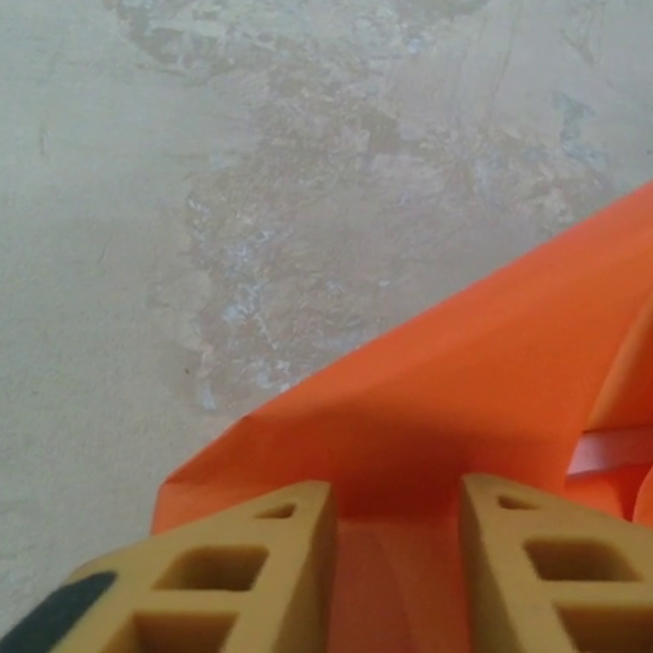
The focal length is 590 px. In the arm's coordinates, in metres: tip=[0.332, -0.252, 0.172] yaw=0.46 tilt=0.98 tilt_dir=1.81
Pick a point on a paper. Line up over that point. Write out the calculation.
Paper: at (515, 366)
Spot straight below the gripper: (391, 502)
Error right in the image ~ 0.013 m
Error up in the image ~ 0.018 m
Image right, in the arm's axes = (cos(yaw), sin(yaw)) = (cos(0.46), sin(0.46)) = (0.896, 0.444)
Image up, in the arm's axes = (-sin(yaw), cos(yaw)) = (-0.444, 0.896)
Move = error right * image right + error up * image up = 0.013 * (0.896, 0.444) + 0.018 * (-0.444, 0.896) = (0.004, 0.022) m
Goal = tip + move = (0.332, -0.252) + (0.004, 0.022) = (0.336, -0.230) m
Distance to move = sqrt(0.004**2 + 0.022**2) = 0.022 m
Lined up before the move (within 0.02 m)? 0.022 >= 0.02, so no
